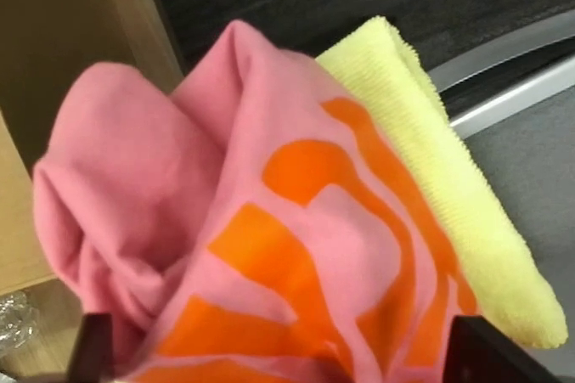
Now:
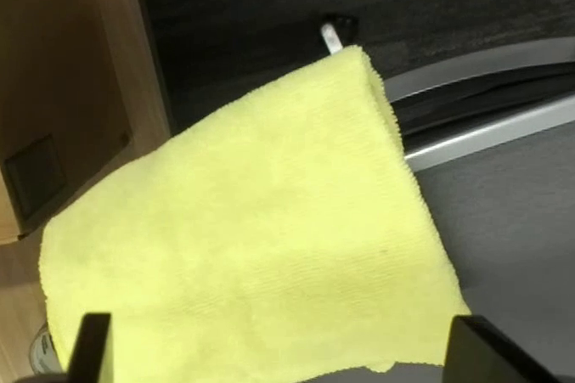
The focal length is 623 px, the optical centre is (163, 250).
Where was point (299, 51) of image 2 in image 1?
hidden
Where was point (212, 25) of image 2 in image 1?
hidden
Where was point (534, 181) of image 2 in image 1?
out of view
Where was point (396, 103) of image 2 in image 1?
[445, 91]
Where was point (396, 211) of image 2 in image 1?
[447, 180]
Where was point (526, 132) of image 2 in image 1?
out of view
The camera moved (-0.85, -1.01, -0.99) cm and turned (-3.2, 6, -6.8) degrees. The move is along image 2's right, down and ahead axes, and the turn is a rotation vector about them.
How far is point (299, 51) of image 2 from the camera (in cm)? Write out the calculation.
Same point in image 1: hidden, so can't triangulate
Depth by eye ≈ 123.7 cm
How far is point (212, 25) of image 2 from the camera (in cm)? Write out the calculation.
Same point in image 1: hidden, so can't triangulate
Depth by eye ≈ 125.3 cm
